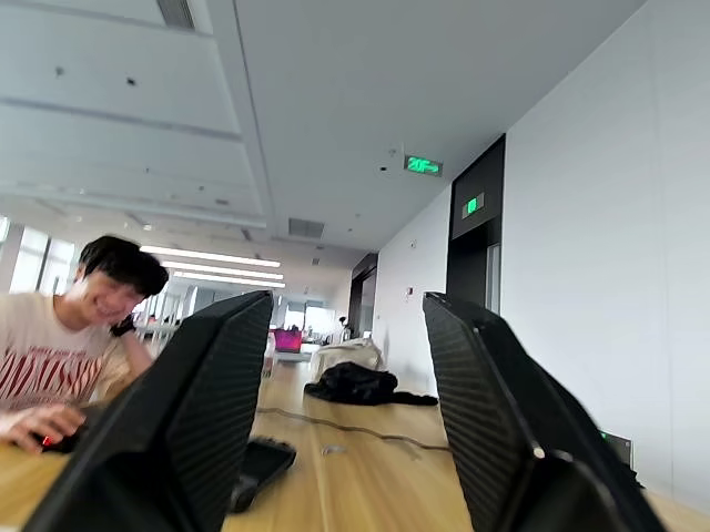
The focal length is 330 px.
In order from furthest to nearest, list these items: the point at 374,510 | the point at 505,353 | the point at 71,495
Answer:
the point at 374,510 → the point at 505,353 → the point at 71,495

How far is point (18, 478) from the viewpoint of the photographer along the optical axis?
0.432m

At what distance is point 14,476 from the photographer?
43.7cm

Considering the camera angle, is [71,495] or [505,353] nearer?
[71,495]

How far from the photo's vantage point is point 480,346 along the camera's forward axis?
0.066 m

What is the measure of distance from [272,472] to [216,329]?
1.671ft

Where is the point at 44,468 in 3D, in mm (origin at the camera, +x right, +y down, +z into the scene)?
(-446, 260, 467)

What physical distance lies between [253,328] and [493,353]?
5.7 centimetres

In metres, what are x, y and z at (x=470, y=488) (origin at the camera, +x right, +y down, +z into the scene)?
(0.024, 0.043, 0.072)

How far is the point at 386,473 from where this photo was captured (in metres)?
0.583

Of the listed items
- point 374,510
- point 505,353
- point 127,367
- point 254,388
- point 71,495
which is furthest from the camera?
point 127,367

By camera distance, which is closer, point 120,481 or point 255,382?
point 120,481

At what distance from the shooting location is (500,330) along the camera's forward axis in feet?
0.230

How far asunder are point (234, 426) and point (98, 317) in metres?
0.977

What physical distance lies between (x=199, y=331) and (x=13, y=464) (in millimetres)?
653

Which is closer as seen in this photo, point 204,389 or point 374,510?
point 204,389

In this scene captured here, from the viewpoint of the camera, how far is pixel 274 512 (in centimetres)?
43.0

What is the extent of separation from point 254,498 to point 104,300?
662 millimetres

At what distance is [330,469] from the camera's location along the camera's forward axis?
1.903 feet

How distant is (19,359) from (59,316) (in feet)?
0.389

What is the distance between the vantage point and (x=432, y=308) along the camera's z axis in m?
0.089

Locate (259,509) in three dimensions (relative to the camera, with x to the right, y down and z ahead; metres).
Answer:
(-0.130, 0.289, 0.432)

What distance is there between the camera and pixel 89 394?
0.839 meters
